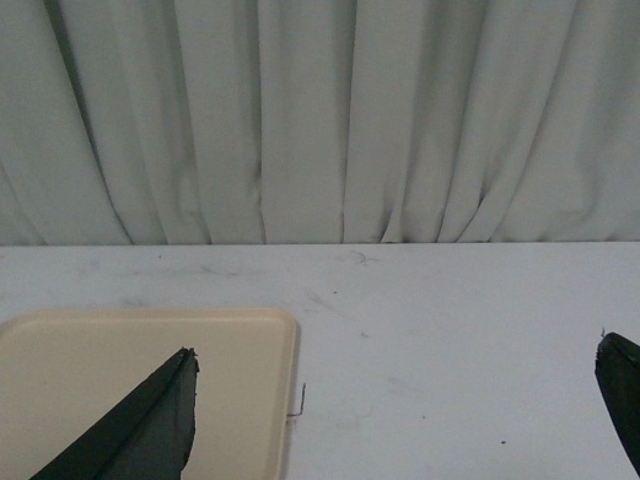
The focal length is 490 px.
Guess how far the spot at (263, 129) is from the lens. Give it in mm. 529 mm
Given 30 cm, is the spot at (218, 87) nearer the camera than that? no
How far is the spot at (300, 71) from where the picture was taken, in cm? 50 cm
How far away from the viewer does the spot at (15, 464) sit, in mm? 374 mm
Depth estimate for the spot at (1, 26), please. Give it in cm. 48 cm
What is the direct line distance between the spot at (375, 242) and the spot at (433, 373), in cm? 23 cm
